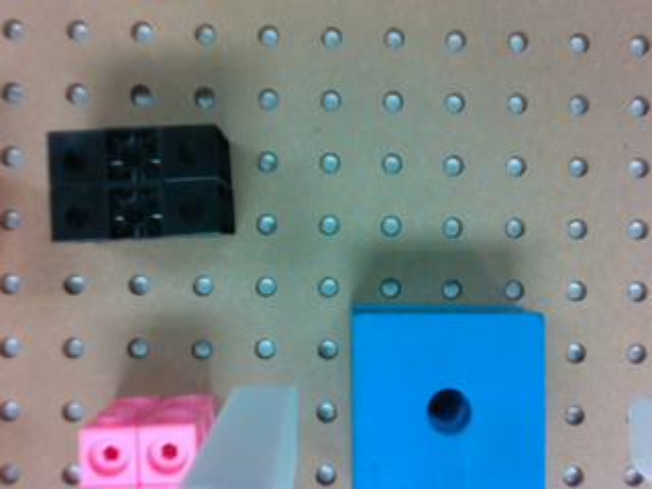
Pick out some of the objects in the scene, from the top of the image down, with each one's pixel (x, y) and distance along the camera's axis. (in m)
1. black plastic block: [190, 151], 0.208 m
2. black plastic block: [133, 153], 0.209 m
3. black plastic block: [74, 157], 0.208 m
4. black plastic block: [196, 206], 0.208 m
5. black plastic block: [78, 212], 0.209 m
6. black plastic block: [135, 212], 0.208 m
7. blue block: [449, 398], 0.237 m
8. pink plastic block: [170, 439], 0.207 m
9. pink plastic block: [109, 457], 0.209 m

